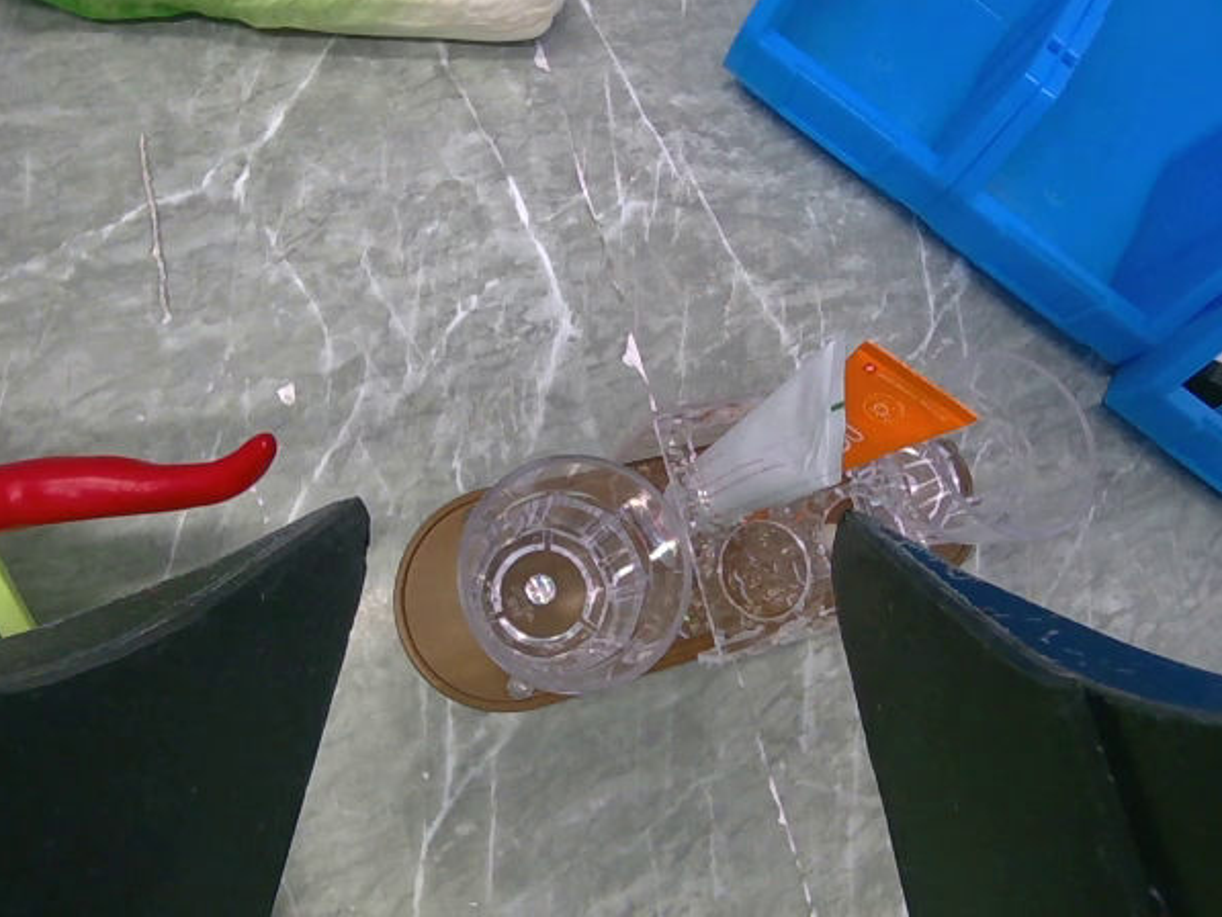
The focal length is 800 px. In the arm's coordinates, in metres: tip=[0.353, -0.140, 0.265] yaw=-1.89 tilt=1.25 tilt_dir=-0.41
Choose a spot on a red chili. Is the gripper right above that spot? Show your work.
Red chili: pixel (52, 488)
Where the gripper would land: (496, 631)
Gap right in the image ~ -0.145 m
Gap up in the image ~ 0.030 m
Image right, in the arm's axes = (cos(yaw), sin(yaw)) = (cos(-1.89), sin(-1.89)) = (-0.314, -0.949)
Image up, in the arm's axes = (-sin(yaw), cos(yaw)) = (0.949, -0.314)
Move = gap right * image right + gap up * image up = -0.145 * (-0.314, -0.949) + 0.030 * (0.949, -0.314) = (0.074, 0.128) m
New position = tip + move = (0.353, -0.140) + (0.074, 0.128) = (0.427, -0.012) m
Length of the move = sqrt(0.074**2 + 0.128**2) = 0.148 m
Lined up (within 0.02 m)? 0.148 >= 0.02, so no
